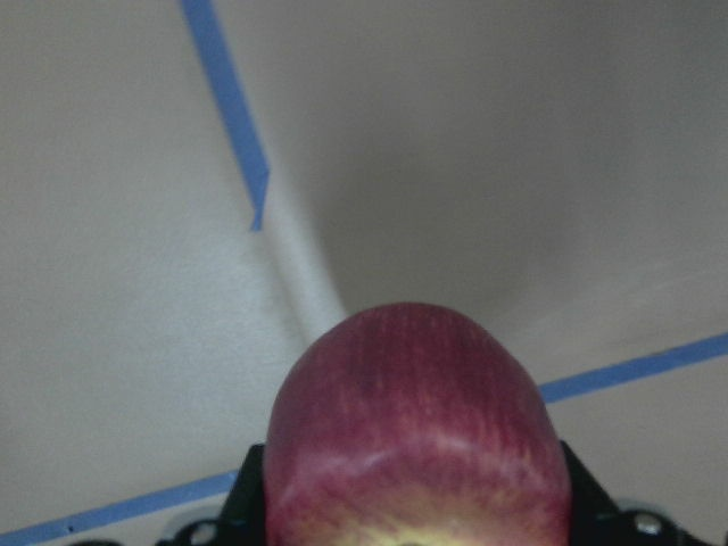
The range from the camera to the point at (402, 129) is 0.178 metres.
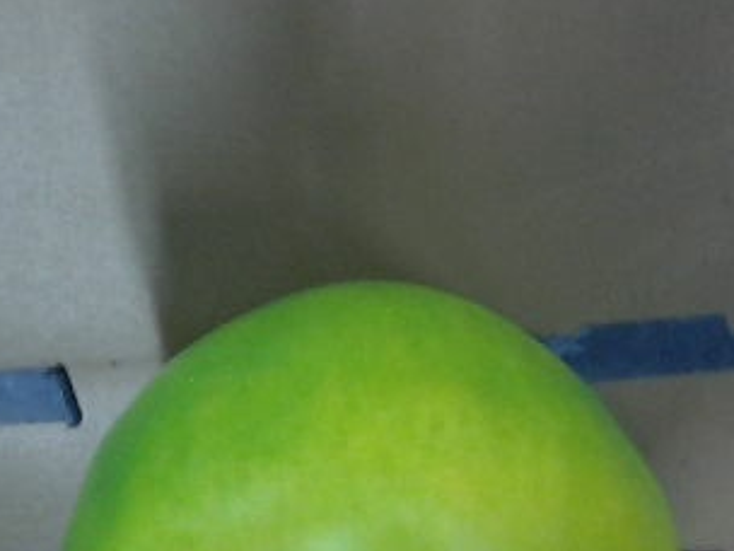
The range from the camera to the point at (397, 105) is 0.157 metres.
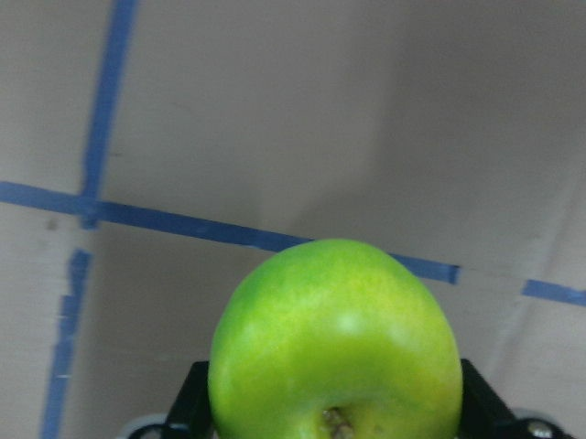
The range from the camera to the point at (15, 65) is 0.185 metres.
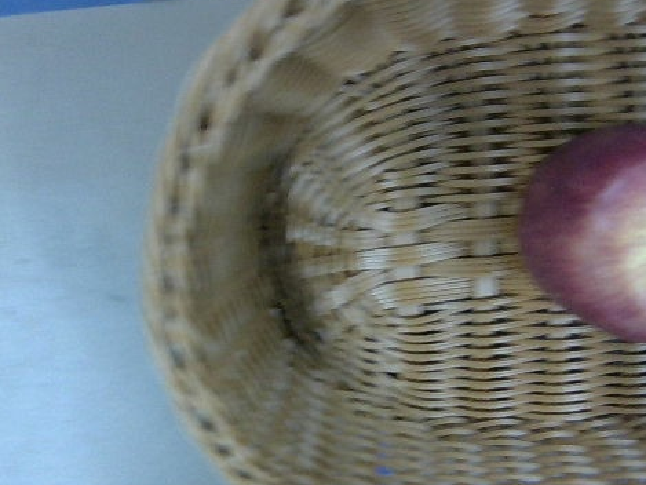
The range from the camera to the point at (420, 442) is 0.278 metres.
